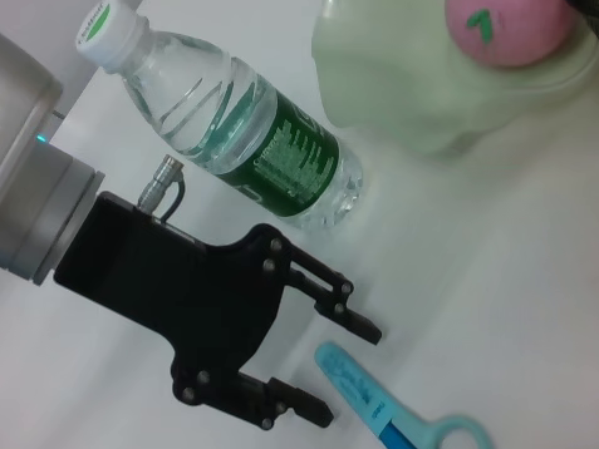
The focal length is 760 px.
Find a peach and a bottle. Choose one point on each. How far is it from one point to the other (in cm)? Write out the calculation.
Peach: at (511, 1), depth: about 37.0 cm
Bottle: at (237, 126), depth: about 39.1 cm
Offset across the image: about 14.6 cm
Depth offset = 39.1 - 37.0 = 2.1 cm
Distance = sqrt(offset across the image^2 + depth offset^2) = sqrt(14.6^2 + 2.1^2) = 14.8 cm
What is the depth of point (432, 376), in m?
0.36
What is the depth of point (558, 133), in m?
0.38
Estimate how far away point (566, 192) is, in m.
0.36
